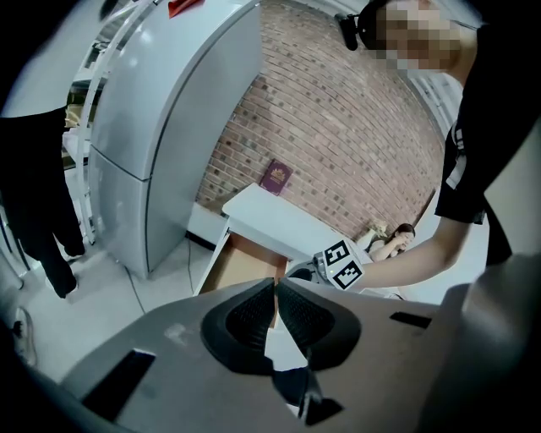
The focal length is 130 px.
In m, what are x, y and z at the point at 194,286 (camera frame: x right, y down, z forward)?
(-0.540, 0.477, 0.746)

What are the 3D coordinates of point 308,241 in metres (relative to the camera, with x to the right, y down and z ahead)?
(0.152, 0.101, 0.527)

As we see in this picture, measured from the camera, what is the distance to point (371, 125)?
0.71 metres

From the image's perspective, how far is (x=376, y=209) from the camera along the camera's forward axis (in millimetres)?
985

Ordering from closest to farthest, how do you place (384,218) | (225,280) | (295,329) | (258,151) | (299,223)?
(295,329) < (225,280) < (299,223) < (258,151) < (384,218)

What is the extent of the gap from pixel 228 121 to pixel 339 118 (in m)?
0.77

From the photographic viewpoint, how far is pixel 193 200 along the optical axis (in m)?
0.86

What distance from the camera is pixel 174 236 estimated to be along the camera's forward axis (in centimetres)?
77.4

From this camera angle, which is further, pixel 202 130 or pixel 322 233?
pixel 322 233

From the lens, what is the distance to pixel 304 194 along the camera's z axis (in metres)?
0.94

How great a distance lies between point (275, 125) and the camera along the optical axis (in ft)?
2.45

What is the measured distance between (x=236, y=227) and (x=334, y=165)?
0.82 metres

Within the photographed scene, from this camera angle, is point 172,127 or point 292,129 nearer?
point 172,127

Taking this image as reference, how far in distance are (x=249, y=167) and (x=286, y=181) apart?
0.27 m

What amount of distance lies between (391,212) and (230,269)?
145.9cm

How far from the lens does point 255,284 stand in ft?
0.30

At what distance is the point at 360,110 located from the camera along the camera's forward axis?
0.67m

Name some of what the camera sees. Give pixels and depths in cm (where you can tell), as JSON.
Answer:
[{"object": "maroon booklet", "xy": [275, 178], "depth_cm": 84.5}, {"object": "brick wall", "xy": [338, 126], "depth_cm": 73.6}, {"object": "tall grey cabinet", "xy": [161, 126]}, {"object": "drawer", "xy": [241, 265], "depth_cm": 54.0}]
